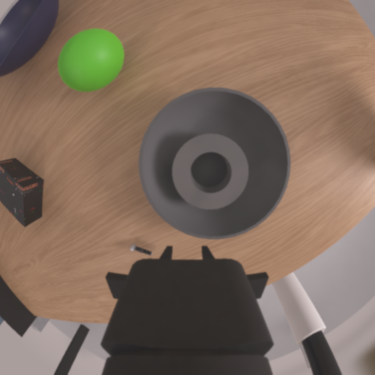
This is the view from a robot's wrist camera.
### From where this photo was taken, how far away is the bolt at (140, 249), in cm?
I'd estimate 16.9cm.

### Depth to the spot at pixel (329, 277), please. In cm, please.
About 115.3cm.

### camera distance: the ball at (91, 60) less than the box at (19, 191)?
Yes

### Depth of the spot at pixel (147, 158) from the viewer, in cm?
It's roughly 12.8cm from the lens.

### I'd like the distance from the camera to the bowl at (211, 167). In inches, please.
The depth is 5.7in.

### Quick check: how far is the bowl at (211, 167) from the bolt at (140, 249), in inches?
Close to 4.5in.

